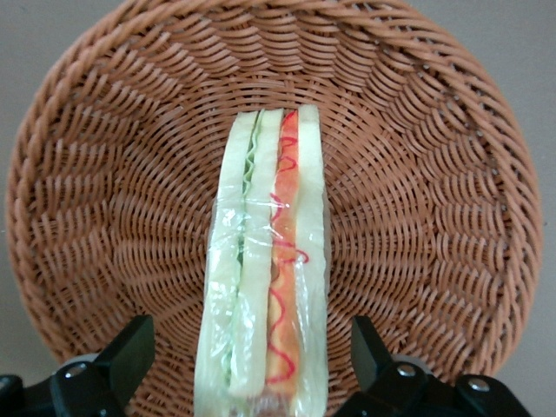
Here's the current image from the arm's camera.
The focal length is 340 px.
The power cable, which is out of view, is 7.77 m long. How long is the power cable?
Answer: The power cable is 7.77 m long.
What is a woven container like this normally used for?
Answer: Holding or carrying things
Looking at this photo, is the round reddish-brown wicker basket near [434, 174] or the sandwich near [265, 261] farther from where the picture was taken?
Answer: The round reddish-brown wicker basket
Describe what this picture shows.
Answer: A wrapped sandwich with a red squiggle of sauce on its filling lies in a round woven basket, with two black gripper jaws at the bottom edge.
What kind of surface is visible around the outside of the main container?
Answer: A plain grey surface
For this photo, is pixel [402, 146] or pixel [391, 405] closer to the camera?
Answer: Pixel [391, 405]
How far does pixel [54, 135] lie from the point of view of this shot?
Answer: 18.4 cm
